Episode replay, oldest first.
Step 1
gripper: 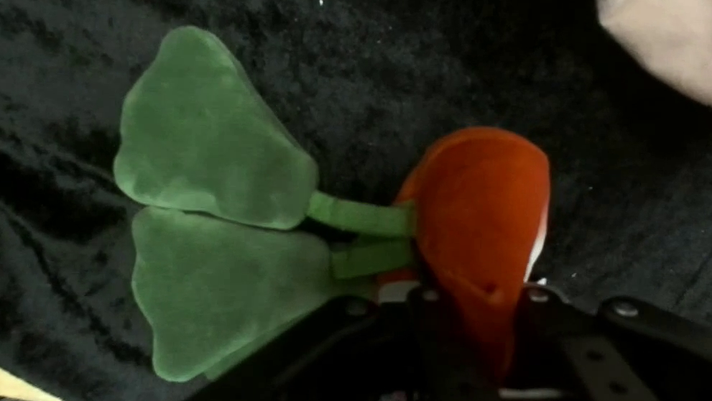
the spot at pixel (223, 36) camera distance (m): 0.194
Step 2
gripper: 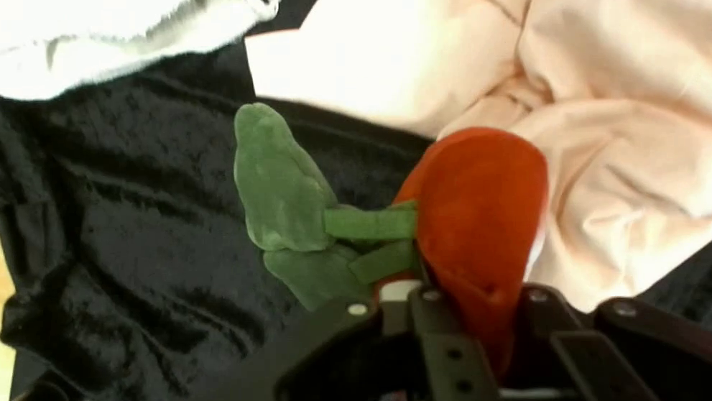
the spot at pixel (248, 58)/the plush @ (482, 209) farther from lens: spot at pixel (248, 58)
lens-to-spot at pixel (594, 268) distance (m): 0.284
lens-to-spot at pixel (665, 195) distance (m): 0.254
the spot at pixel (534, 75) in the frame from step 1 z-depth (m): 0.200
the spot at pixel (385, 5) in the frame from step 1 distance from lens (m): 0.192
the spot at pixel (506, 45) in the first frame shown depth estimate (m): 0.197
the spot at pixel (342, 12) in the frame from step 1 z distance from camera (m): 0.192
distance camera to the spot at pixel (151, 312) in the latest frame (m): 0.361
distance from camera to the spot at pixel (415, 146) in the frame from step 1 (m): 0.207
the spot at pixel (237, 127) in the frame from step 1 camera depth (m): 0.172
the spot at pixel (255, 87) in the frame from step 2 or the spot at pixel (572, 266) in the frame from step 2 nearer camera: spot at pixel (572, 266) in the frame from step 2
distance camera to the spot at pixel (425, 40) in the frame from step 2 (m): 0.325
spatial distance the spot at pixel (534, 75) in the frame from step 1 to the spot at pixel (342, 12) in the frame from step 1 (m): 0.076
